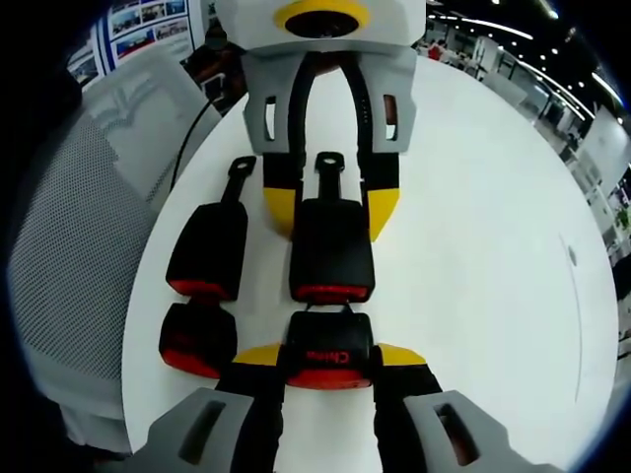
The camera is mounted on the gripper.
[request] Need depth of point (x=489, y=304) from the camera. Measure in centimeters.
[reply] Maybe 14.1 centimeters.
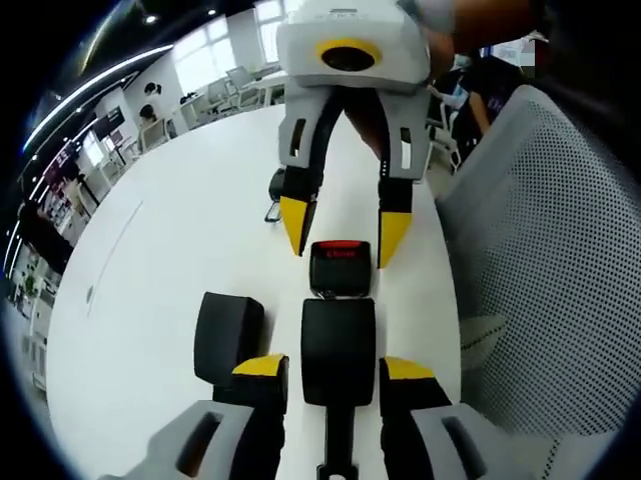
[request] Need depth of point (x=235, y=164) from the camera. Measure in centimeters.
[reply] Maybe 32.7 centimeters.
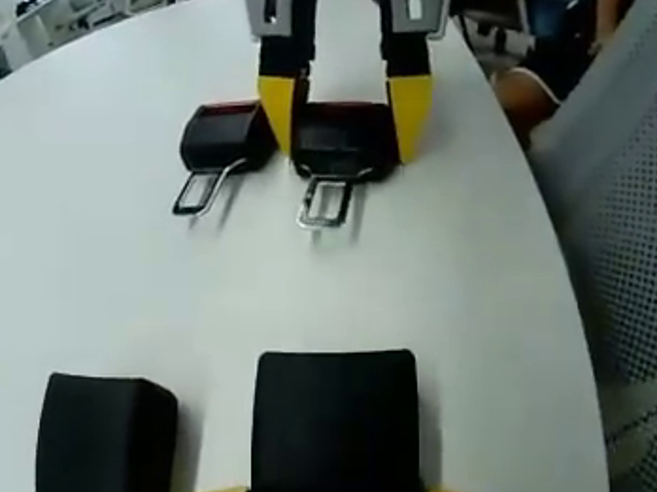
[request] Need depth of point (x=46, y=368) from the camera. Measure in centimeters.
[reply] Maybe 16.2 centimeters.
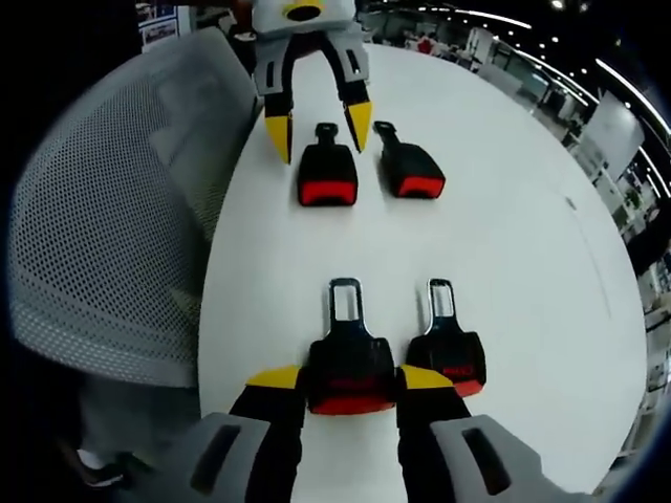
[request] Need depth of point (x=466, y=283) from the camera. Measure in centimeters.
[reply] Maybe 17.4 centimeters.
